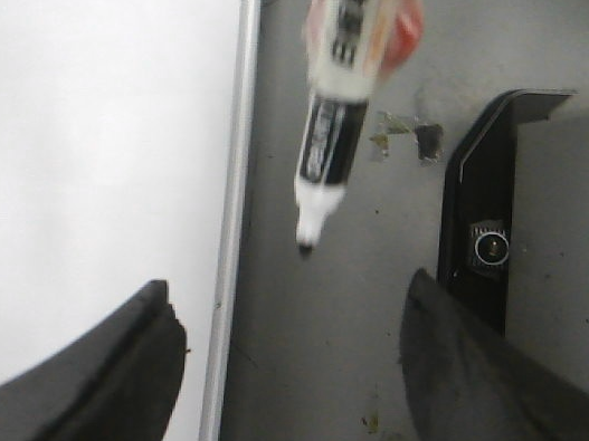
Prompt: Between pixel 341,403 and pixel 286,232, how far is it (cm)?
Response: 34.1 cm

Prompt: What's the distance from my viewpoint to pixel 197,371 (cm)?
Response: 39.7 cm

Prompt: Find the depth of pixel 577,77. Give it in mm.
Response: 998 mm

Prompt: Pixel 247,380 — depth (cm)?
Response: 110.1 cm

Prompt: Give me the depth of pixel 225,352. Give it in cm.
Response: 41.3 cm

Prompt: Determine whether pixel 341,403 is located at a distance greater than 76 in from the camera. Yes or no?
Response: no

